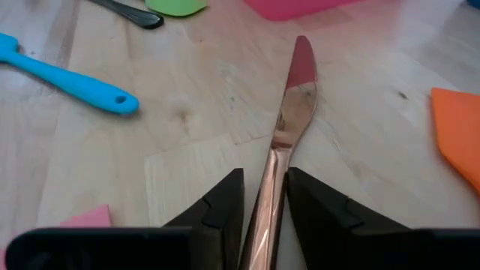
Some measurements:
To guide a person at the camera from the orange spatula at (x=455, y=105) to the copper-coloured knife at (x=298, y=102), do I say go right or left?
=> left
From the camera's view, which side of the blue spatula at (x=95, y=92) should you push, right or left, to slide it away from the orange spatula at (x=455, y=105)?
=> right
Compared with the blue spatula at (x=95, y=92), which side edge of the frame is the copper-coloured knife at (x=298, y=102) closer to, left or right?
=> right
